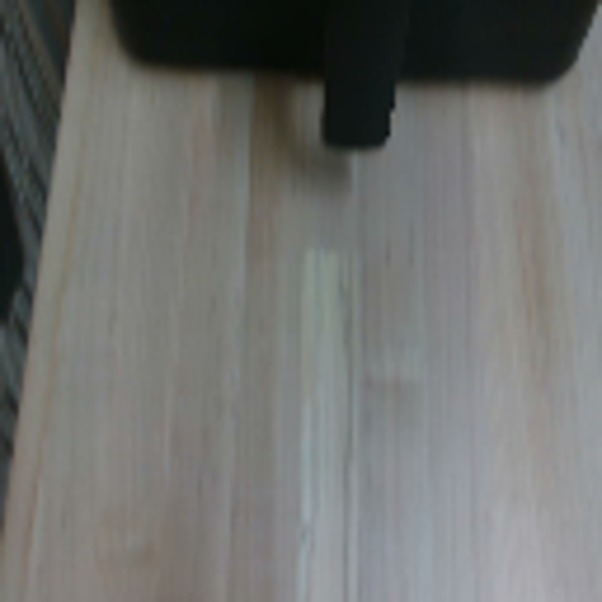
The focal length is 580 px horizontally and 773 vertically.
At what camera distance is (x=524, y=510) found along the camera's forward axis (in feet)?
0.978

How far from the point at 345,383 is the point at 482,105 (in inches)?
6.30

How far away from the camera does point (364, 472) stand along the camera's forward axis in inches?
11.97

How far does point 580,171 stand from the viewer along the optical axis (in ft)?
1.157

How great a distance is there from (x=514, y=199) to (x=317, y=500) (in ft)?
0.579

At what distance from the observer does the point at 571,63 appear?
363mm

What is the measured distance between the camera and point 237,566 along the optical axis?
0.955 ft

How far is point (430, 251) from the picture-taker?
338mm

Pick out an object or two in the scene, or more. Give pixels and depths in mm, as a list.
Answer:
- handle (359, 96): 284 mm

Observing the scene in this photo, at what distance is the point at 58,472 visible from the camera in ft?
0.999

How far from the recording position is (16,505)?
300mm

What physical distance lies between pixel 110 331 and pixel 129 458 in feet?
0.181

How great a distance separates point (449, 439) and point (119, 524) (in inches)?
6.82

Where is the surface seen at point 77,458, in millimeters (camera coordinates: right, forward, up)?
(-117, 306, -62)

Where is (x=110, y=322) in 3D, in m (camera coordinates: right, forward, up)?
(-0.107, 0.327, -0.010)
